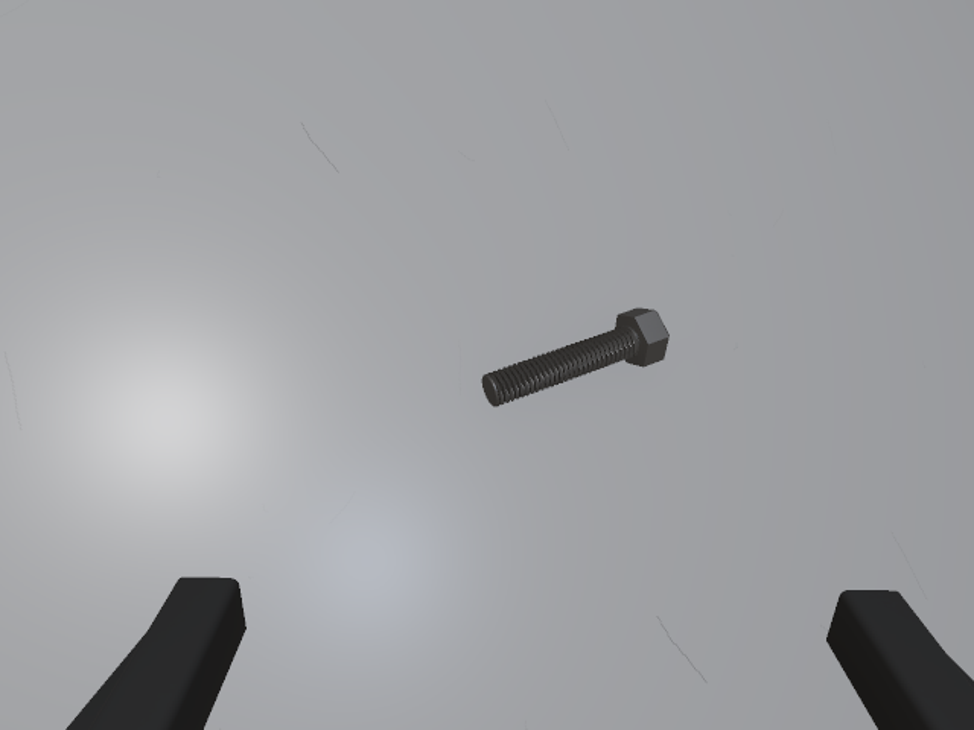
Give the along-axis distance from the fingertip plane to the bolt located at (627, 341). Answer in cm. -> 10.2 cm
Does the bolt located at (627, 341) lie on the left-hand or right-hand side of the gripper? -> Right
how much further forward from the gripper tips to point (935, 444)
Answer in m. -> 0.113 m
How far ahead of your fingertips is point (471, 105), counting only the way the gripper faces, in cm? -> 16.5 cm
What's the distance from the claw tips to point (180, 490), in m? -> 0.105 m
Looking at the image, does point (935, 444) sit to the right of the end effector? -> Yes
